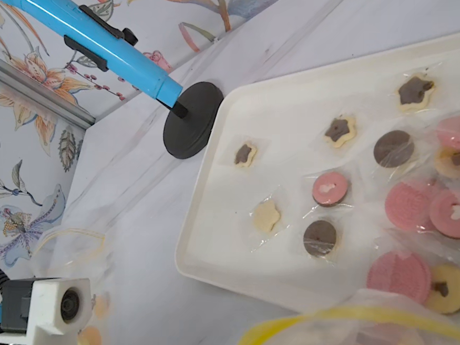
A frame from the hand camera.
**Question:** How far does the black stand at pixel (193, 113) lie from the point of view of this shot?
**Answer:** 50 cm

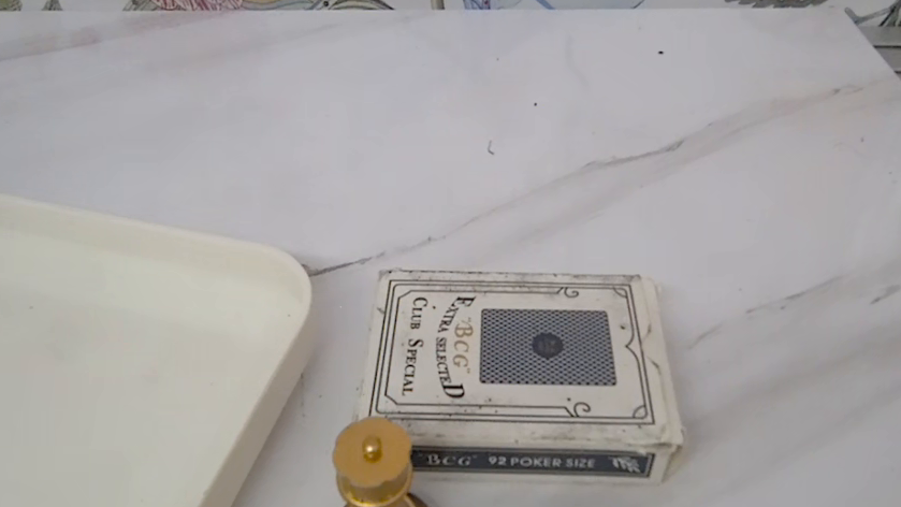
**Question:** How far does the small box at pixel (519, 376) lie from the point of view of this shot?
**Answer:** 21 cm

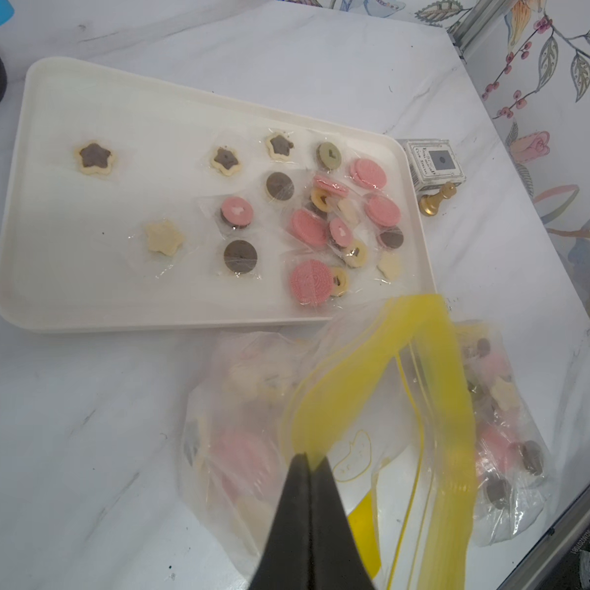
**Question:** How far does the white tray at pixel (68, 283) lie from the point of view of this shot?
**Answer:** 25 cm

